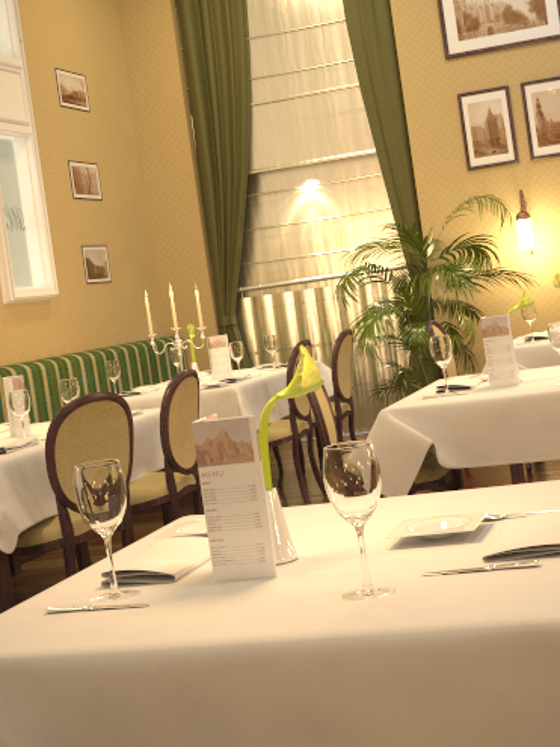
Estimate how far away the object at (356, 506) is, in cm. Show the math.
Edges: (348, 441), (364, 597)
Physical size ≈ 23.8 cm
Size in the image = √((364 − 348)² + (597 − 441)²) = 157 px
Focal length ≈ 1340 px
Distance = focal length × physical size / size in the image = 1340 × 23.8 / 157 = 203.1 cm
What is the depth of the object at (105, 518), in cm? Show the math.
Edges: (98, 460), (114, 600)
Physical size ≈ 24.0 cm
Size in the image = √((114 − 98)² + (600 − 460)²) = 141 px
Distance = focal length × physical size / size in the image = 1340 × 24.0 / 141 = 228.1 cm
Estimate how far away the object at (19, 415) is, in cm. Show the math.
Edges: (18, 387), (20, 438)
Physical size ≈ 21.3 cm
Size in the image = √((20 − 18)² + (438 − 387)²) = 51 px
Distance = focal length × physical size / size in the image = 1340 × 21.3 / 51 = 559.6 cm
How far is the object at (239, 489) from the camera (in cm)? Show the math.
Edges: (222, 418), (246, 579)
Physical size ≈ 28.0 cm
Size in the image = √((246 − 222)² + (579 − 418)²) = 163 px
Distance = focal length × physical size / size in the image = 1340 × 28.0 / 163 = 230.2 cm
